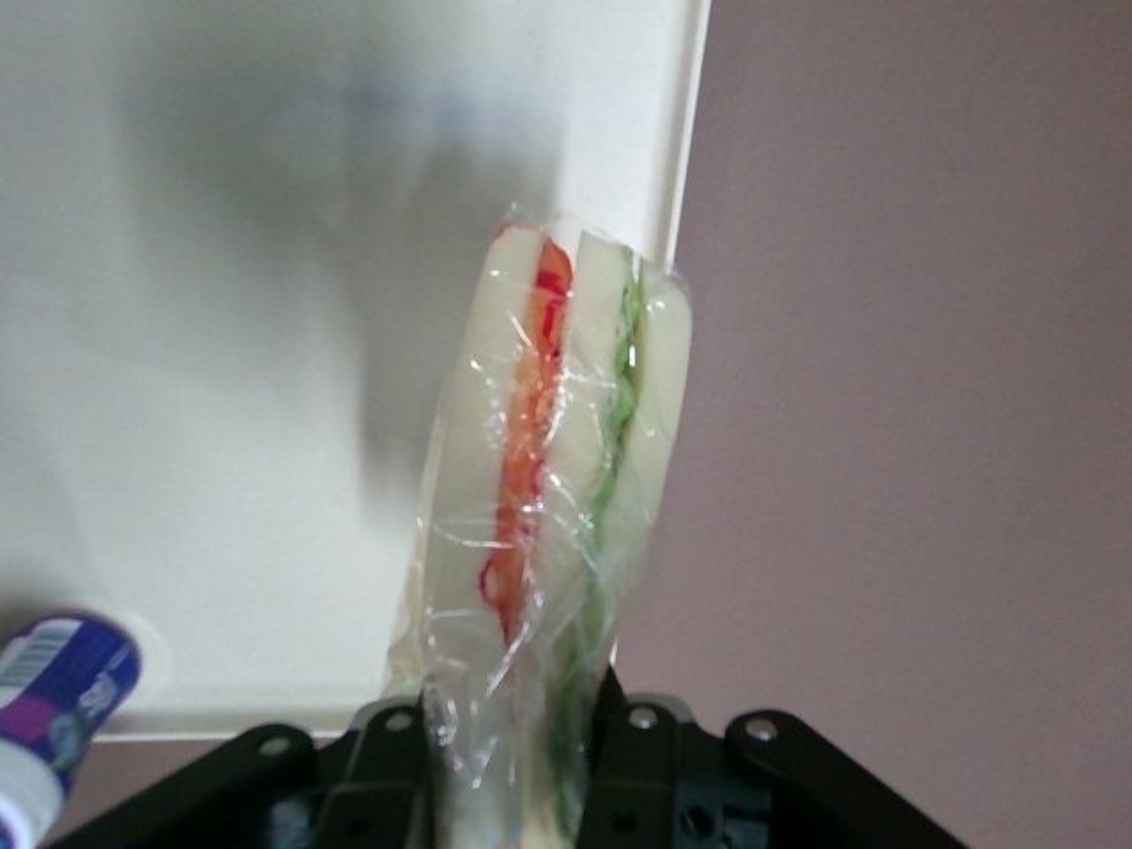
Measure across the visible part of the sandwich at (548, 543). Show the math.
True size ≈ 4.3 cm
Endpoints: (419, 512), (638, 565)
Size in pixels = √((638 - 419)² + (565 - 512)²) = 225 px
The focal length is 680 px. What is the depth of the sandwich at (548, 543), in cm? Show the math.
Depth = focal length · true size / size in pixels = 680 · 4.3 / 225 = 13.0 cm
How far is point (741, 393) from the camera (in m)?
0.284
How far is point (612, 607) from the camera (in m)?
0.127
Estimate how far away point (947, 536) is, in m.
0.326
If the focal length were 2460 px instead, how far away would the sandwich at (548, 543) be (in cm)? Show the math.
Depth = focal length · true size / size in pixels = 2460 · 4.3 / 225 = 47.0 cm
